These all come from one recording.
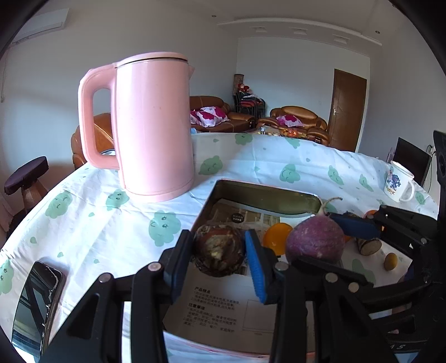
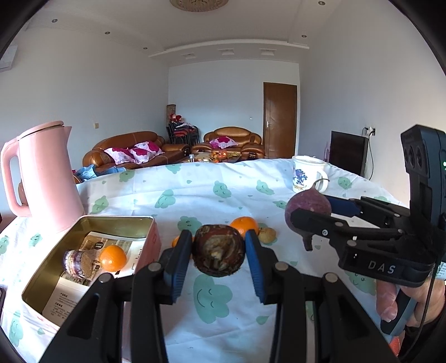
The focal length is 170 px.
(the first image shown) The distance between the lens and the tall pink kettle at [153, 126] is 21.3 centimeters.
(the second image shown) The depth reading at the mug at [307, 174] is 40.1 centimeters.
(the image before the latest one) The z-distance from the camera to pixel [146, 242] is 19.1 centimeters.
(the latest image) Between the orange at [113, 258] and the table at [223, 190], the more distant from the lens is the table.
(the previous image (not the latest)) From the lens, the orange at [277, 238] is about 17.0 centimeters away.
